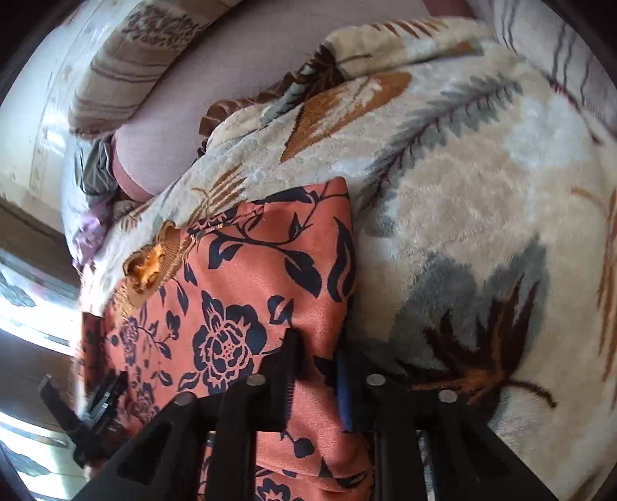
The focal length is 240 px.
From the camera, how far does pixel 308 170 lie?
0.188 metres

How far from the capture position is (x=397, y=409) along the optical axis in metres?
0.062

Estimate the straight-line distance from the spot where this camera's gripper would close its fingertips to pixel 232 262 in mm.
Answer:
68

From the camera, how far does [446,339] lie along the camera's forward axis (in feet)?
0.314

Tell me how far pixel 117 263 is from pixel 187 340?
0.385 metres

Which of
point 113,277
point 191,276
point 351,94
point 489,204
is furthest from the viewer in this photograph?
point 113,277

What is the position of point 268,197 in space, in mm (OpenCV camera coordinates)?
(-32, -54, 166)

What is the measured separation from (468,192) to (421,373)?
103mm

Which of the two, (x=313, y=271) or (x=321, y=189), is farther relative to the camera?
(x=321, y=189)

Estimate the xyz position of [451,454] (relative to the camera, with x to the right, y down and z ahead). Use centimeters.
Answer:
(3.8, 5.1, 4.3)

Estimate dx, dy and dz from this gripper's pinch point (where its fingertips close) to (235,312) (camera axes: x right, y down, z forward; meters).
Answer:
(-0.048, -0.012, 0.008)

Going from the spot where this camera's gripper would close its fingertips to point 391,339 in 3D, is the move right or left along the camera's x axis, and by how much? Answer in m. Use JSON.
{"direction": "right", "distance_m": 0.038}

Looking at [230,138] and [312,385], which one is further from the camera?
[230,138]

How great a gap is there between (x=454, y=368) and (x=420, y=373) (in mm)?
17

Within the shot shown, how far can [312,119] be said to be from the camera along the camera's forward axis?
8.61 inches

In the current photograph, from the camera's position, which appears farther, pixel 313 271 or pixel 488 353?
pixel 313 271

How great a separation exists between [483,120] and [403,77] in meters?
0.120

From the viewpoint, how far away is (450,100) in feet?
0.466

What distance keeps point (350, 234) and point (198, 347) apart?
0.128m

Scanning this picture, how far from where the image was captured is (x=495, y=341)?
0.265ft

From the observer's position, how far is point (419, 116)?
0.151 m

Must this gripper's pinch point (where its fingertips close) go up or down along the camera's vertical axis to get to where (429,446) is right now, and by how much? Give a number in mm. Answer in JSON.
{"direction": "down", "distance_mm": 20}

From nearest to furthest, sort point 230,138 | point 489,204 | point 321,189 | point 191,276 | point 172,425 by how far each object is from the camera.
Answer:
point 172,425 → point 489,204 → point 321,189 → point 191,276 → point 230,138

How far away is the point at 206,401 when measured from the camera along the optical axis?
0.071 meters

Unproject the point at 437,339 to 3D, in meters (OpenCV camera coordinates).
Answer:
(0.058, 0.032, 0.098)

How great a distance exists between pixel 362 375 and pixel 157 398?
20.8 centimetres

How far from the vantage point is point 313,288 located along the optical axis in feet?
0.388
